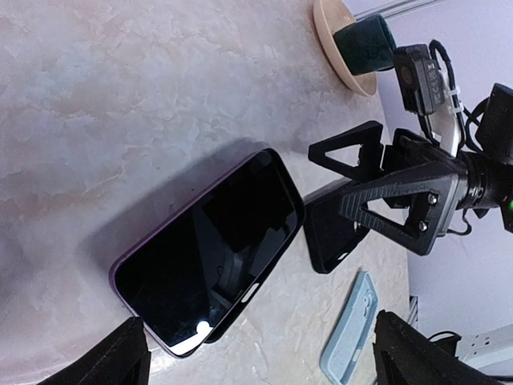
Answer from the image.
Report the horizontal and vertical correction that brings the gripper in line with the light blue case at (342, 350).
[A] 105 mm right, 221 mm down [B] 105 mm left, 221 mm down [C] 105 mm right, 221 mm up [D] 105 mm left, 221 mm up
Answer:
A
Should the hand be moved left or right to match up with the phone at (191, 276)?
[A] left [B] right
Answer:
A
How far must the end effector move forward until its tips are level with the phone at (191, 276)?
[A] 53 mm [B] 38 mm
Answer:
A
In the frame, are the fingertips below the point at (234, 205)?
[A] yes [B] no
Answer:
A
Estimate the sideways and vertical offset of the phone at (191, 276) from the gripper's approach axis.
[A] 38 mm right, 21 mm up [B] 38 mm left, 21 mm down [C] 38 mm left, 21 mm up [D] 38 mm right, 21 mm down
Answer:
B
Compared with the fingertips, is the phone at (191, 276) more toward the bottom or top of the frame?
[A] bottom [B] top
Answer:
B
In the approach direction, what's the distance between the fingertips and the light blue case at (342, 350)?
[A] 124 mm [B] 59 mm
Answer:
A
